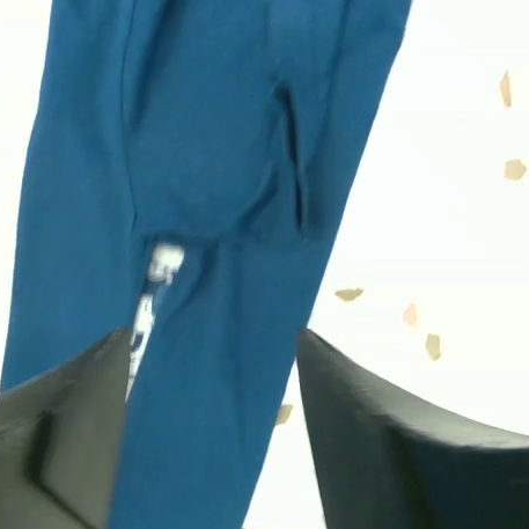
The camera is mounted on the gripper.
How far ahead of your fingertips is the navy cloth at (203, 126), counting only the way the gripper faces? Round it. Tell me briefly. The approach depth from the fingertips to the navy cloth at (203, 126) is about 0.18 meters.
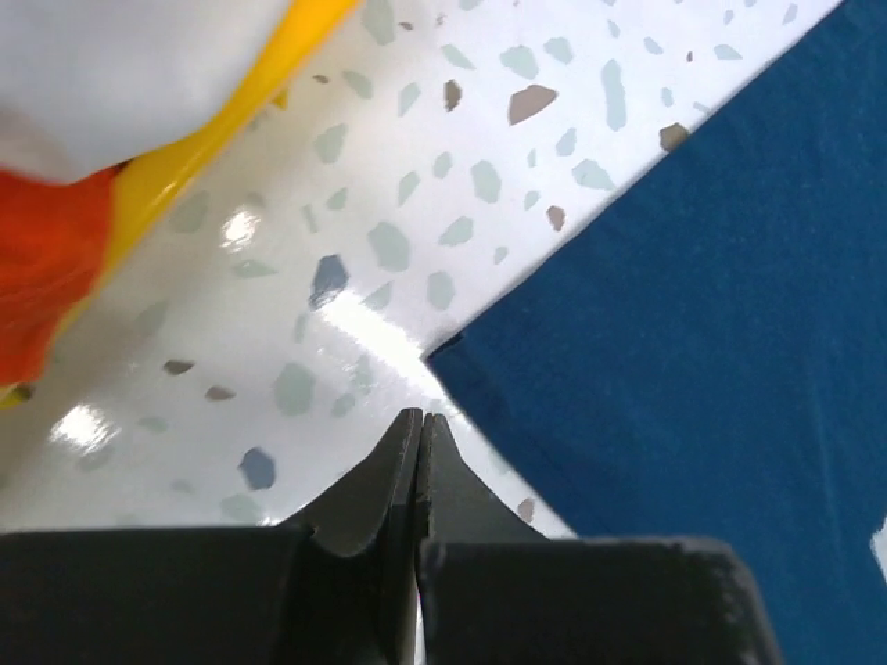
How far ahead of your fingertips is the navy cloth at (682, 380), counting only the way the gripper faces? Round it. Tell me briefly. The approach depth from the fingertips to the navy cloth at (682, 380) is about 0.08 meters.
